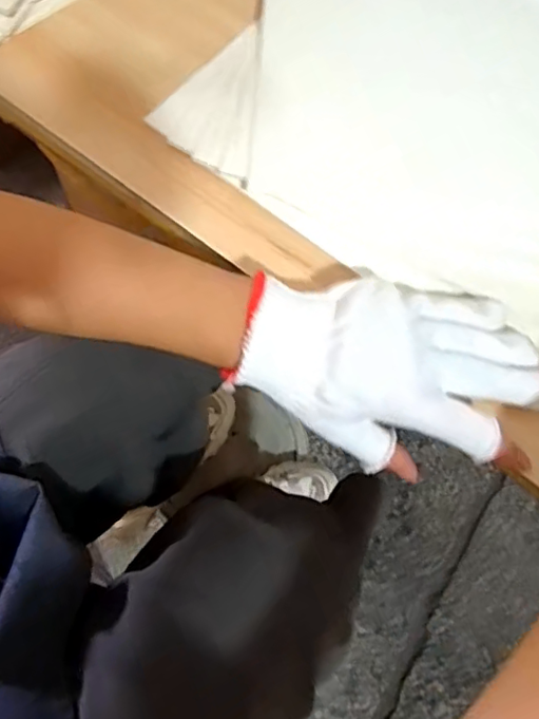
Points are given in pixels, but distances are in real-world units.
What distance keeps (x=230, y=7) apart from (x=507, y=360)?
0.34 meters

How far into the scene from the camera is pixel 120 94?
39.4 centimetres

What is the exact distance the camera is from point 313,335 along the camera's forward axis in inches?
12.97

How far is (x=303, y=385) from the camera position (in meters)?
0.33

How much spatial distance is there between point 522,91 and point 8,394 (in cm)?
45.5

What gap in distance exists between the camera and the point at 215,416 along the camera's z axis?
901 mm

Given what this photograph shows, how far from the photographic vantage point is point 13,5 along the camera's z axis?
1.229 ft

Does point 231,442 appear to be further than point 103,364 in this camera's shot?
Yes

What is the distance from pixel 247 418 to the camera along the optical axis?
972 millimetres

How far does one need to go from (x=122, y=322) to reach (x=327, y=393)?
0.393 feet

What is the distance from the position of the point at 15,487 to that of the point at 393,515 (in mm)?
885

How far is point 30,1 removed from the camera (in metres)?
0.39

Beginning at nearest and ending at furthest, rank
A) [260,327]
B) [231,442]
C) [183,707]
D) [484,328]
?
[260,327] < [484,328] < [183,707] < [231,442]

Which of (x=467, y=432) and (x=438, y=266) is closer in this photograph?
(x=467, y=432)

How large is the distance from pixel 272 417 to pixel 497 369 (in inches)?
25.12

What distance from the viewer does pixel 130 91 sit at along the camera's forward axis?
397mm

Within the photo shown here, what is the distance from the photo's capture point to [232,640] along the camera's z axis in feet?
1.37

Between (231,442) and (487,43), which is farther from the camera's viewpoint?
(231,442)

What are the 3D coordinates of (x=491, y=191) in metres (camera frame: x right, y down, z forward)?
(0.152, -0.118, 0.401)

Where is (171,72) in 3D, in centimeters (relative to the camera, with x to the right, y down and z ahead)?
(-7.6, -22.0, 41.3)

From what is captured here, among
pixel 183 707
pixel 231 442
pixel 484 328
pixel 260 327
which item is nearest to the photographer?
pixel 260 327

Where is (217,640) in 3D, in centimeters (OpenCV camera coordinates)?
(-3.5, 16.7, 41.8)

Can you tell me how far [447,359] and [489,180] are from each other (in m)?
0.14
